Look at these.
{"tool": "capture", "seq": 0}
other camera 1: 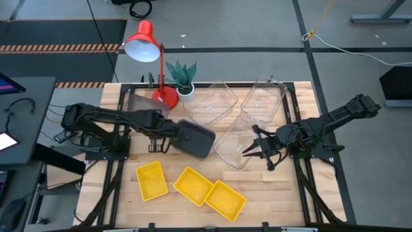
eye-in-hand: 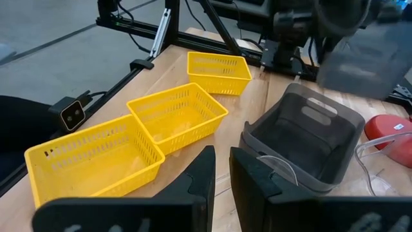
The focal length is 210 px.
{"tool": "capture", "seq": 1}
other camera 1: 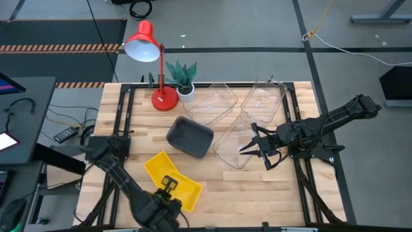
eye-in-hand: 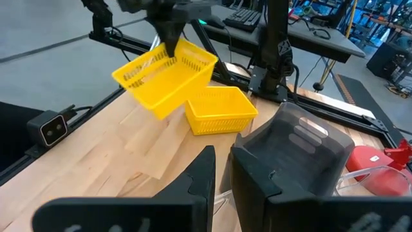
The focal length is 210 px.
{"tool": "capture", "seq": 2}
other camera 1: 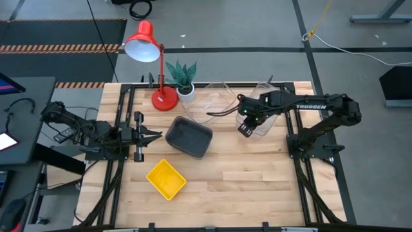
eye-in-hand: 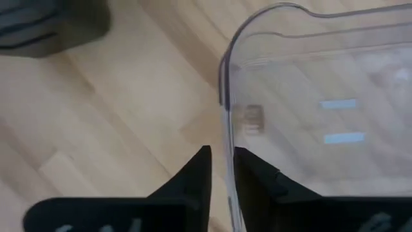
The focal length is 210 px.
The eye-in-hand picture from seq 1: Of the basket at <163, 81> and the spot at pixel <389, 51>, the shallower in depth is the basket at <163, 81>.
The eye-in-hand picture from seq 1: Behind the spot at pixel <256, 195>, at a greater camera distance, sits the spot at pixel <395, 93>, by 345.5 centimeters.
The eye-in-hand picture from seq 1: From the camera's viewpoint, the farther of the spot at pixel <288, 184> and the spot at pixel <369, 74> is the spot at pixel <369, 74>.
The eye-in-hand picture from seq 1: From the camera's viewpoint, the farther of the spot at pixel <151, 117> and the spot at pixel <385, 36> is the spot at pixel <385, 36>.
